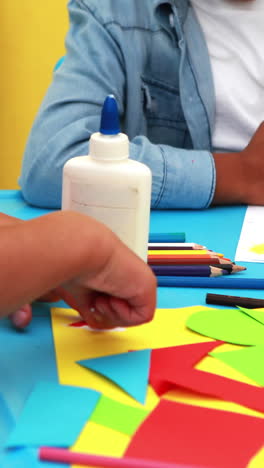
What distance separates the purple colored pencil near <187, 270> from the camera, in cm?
About 76.0 cm.

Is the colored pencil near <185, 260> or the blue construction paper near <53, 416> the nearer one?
The blue construction paper.

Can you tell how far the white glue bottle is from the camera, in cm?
About 66.4 cm.

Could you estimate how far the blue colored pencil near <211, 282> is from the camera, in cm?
About 75.3 cm.

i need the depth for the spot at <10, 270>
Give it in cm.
About 56.5 cm.

